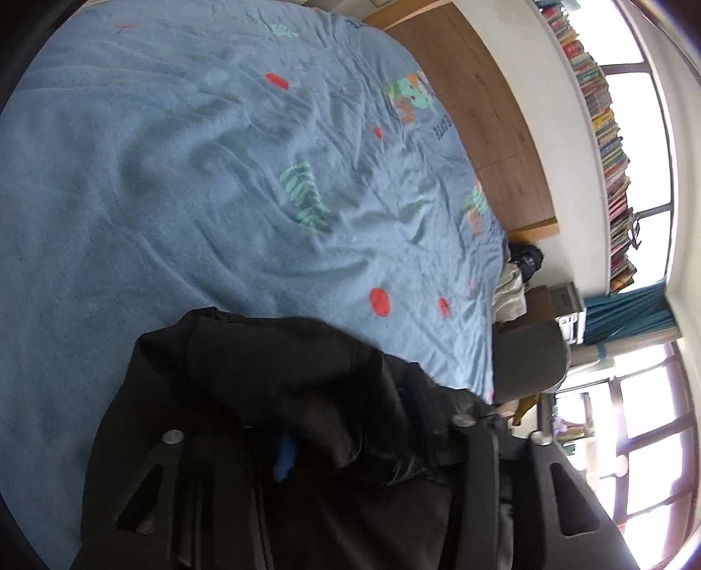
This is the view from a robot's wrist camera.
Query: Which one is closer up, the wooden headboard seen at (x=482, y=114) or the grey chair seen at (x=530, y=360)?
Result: wooden headboard
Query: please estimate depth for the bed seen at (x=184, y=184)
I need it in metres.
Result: 0.167
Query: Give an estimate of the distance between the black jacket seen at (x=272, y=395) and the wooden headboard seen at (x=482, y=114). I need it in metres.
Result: 1.492
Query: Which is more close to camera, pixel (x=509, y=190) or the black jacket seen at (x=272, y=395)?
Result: black jacket seen at (x=272, y=395)
